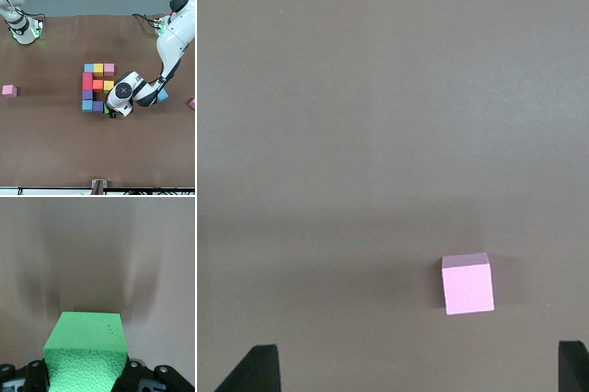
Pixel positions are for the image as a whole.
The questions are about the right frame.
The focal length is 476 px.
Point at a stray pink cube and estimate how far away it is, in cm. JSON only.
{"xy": [468, 284], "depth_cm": 59.3}
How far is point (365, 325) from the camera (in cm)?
65.8
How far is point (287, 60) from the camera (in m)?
0.630
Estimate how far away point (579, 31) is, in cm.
62.1
